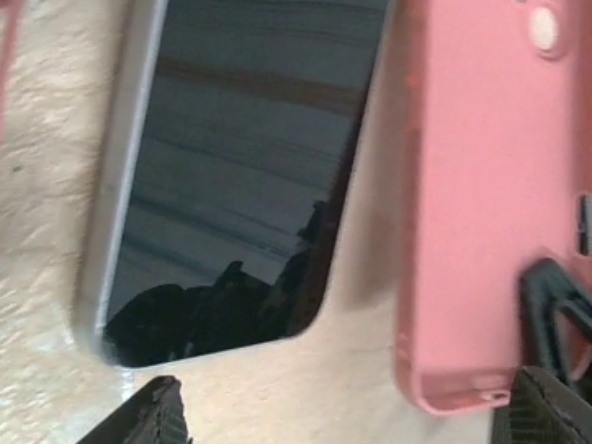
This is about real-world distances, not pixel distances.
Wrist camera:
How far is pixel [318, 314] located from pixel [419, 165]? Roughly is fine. That's roughly 5 centimeters.
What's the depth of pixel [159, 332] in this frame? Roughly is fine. I'd estimate 13 centimeters.
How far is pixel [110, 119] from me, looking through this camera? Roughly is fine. About 12 centimeters from the camera.
